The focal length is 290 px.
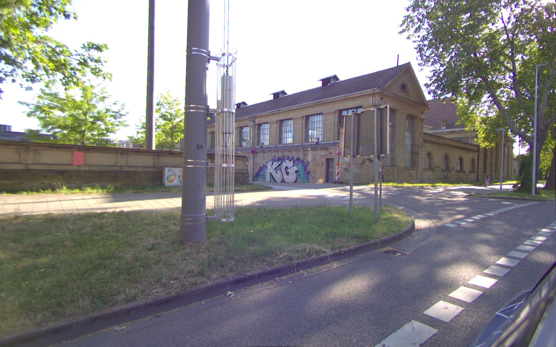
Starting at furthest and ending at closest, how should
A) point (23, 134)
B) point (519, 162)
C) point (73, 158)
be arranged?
point (519, 162), point (23, 134), point (73, 158)

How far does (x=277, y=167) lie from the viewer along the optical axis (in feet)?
93.6

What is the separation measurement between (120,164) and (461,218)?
12.8 meters

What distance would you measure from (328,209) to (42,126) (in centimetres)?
1667

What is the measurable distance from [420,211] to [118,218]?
9.11 metres

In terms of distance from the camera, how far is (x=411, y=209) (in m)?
10.2

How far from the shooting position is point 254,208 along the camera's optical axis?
26.9ft

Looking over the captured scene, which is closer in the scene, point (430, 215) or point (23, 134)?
point (430, 215)

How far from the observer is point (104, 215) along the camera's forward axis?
6677 mm

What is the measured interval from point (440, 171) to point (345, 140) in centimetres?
3102

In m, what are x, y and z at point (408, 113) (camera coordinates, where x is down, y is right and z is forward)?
(-5.68, 13.91, 29.78)

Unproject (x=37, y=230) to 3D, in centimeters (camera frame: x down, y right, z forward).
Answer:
(107, -437, 530)

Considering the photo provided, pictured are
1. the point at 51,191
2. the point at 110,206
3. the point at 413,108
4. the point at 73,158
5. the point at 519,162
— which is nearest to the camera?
the point at 110,206

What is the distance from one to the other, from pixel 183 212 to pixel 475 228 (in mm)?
7345

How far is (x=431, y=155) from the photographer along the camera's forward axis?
33.3 meters

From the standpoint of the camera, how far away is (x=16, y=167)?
10.1m

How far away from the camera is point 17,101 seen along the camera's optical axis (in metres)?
15.8

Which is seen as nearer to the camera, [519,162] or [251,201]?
[251,201]

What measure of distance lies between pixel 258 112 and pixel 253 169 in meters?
9.17

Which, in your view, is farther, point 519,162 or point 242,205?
point 519,162

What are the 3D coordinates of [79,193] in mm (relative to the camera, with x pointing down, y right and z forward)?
(783, -6964, 10262)

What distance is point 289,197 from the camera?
11106mm

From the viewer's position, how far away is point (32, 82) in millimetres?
8607
